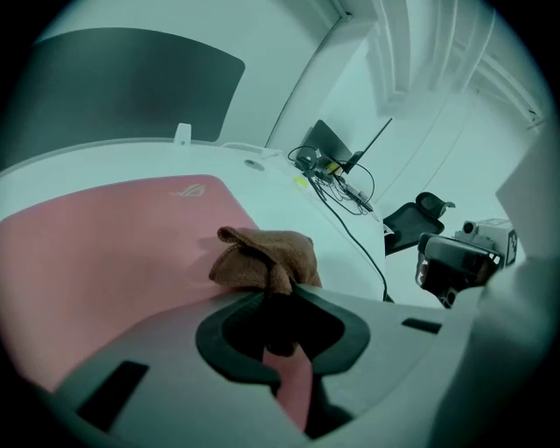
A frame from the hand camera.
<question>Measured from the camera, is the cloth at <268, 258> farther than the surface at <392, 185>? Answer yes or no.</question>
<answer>no</answer>
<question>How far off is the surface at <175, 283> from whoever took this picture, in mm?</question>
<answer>~96 millimeters</answer>
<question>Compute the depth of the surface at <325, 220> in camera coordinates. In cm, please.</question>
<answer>~33.4 centimeters</answer>
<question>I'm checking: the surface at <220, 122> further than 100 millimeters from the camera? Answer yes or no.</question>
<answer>yes</answer>
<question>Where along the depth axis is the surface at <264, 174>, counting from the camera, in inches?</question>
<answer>~14.2 inches</answer>
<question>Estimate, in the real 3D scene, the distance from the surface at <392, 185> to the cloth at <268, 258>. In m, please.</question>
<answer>~1.670 meters</answer>
